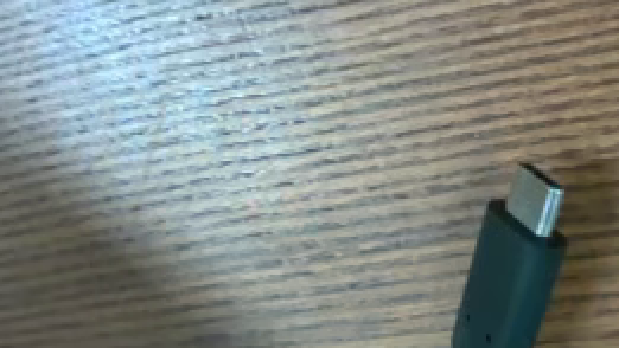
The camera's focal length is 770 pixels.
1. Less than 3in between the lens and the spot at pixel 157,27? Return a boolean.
false
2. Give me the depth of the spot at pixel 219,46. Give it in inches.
4.6in
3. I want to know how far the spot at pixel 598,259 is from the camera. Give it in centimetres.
10.0cm
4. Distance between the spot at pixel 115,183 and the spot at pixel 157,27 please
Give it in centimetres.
2.6cm
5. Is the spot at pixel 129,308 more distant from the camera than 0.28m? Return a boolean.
false
